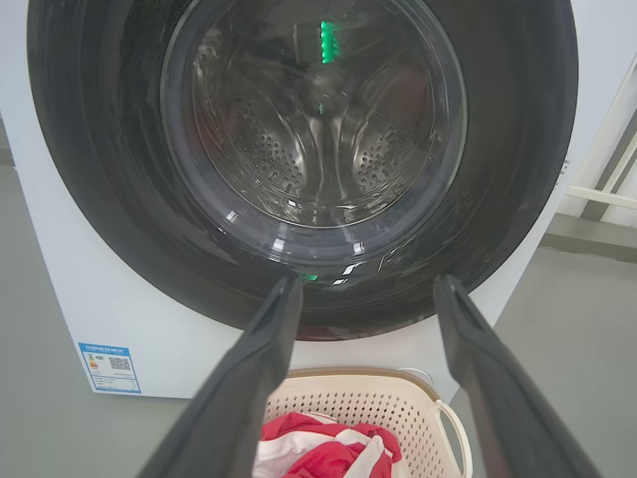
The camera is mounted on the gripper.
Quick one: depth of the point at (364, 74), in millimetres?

352

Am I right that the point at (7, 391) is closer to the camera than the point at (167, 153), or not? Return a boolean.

false

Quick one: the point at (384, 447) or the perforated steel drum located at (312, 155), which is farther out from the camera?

point at (384, 447)

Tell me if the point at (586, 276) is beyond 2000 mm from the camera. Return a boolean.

false

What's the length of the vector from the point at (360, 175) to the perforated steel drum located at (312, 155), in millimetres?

63

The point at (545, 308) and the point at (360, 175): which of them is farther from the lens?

point at (545, 308)

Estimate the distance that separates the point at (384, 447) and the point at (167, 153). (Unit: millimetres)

494

